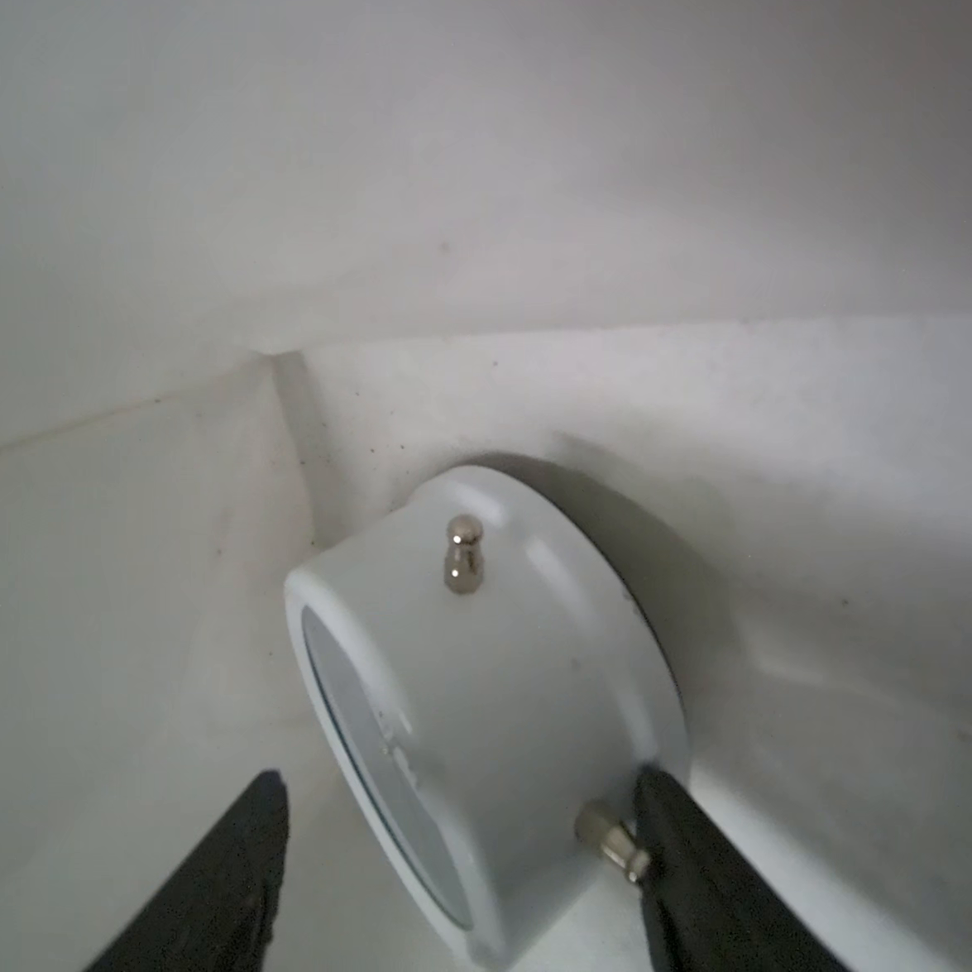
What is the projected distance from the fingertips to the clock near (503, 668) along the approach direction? ~10 millimetres
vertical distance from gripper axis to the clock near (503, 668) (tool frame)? 17 millimetres up
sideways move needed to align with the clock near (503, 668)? 4 millimetres right
